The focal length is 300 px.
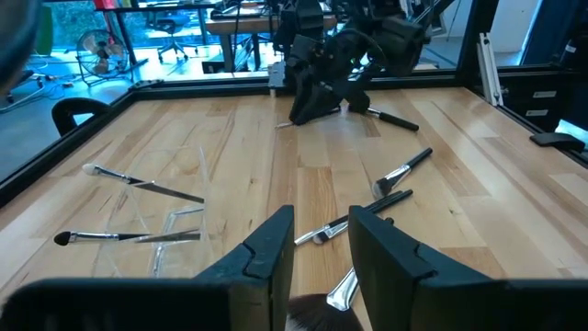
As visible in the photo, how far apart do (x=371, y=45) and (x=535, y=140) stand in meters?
0.275

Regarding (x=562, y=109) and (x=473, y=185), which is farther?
(x=562, y=109)

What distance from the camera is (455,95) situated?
1.950ft

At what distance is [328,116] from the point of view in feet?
1.757

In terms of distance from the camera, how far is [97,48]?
3.488 meters

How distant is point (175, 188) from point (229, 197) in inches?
3.01

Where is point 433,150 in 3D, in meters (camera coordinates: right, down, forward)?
(0.192, -0.025, 0.415)

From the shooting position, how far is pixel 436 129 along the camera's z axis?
1.562 feet

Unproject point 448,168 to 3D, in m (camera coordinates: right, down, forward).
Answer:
(0.198, 0.000, 0.384)

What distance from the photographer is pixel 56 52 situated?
3.638 meters

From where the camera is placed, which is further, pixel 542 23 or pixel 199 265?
pixel 542 23

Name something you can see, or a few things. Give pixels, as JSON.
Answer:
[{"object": "clear tray", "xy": [156, 221]}]

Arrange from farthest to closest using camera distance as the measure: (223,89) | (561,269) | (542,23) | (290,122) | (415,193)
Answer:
(542,23)
(223,89)
(290,122)
(415,193)
(561,269)

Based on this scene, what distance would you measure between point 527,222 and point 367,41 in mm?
302

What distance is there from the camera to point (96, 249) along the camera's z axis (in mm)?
295

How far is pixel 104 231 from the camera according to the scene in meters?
0.316

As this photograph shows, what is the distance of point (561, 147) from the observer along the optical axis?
41.6 cm

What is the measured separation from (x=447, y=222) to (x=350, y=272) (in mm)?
124
